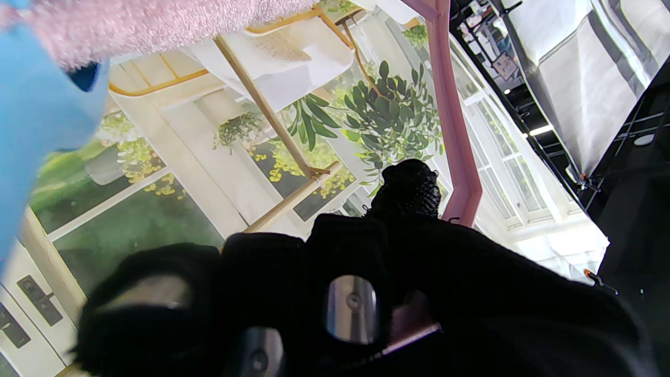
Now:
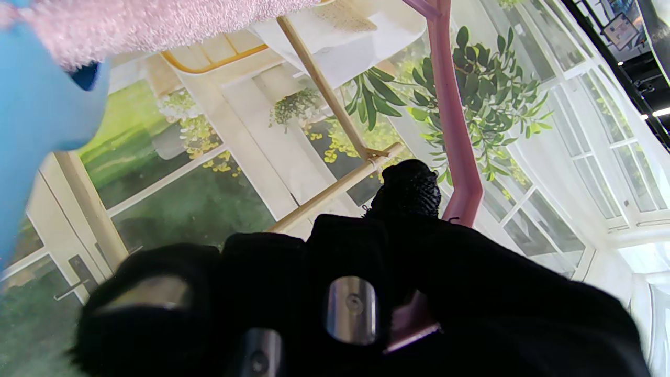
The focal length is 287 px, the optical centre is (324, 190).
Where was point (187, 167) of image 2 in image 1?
[127, 191]
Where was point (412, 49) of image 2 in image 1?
[343, 78]
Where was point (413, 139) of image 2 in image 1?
[348, 158]
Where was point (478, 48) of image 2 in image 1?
[397, 79]
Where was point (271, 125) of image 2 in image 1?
[215, 147]
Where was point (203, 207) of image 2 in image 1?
[146, 232]
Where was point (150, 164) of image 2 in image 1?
[83, 190]
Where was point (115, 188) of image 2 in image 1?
[43, 218]
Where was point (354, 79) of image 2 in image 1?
[293, 104]
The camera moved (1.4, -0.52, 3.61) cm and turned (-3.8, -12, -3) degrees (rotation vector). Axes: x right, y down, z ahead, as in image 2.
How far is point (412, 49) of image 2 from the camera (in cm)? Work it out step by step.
In image 1: (343, 78)
Lens distortion: small
Without the rotation = (343, 78) rotated by (3.8, 12, 3) degrees = (414, 53)
Disparity in y = 53 - 49 = 4 px, too small to triangulate
Depth by eye ≈ 63.2 cm
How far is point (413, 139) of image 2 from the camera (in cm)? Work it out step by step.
In image 1: (348, 158)
Lens distortion: small
Without the rotation = (348, 158) rotated by (3.8, 12, 3) degrees = (413, 140)
Disparity in y = 140 - 139 = 1 px, too small to triangulate
Depth by eye ≈ 59.8 cm
